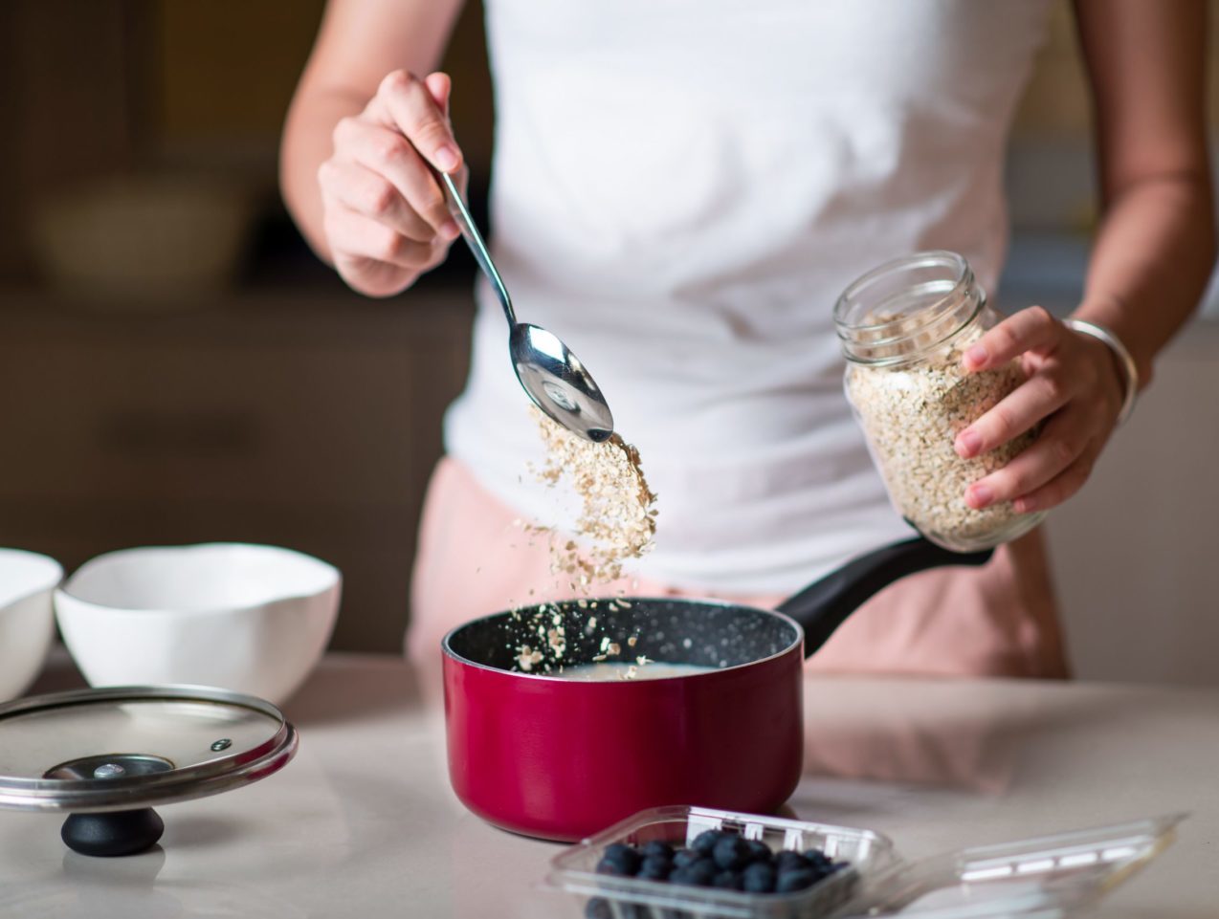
**Looking at this picture, how long is the white ceramic bowl at <199, 616>, in cm?**
Approx. 13.5 cm.

**how long the clear plastic berry container at <711, 897> is, in cm?**
Approx. 13.0 cm.

**longest dimension the jar of oats at <926, 393>
Use cm.**
Approx. 13.8 cm.

**Estimate depth: the jar of oats at <926, 393>. Use cm.**
Approx. 103.6 cm.

**Could a parallel gripper set to 3.3 cm close around the jar of oats at <926, 393>? Answer yes or no.**
No.

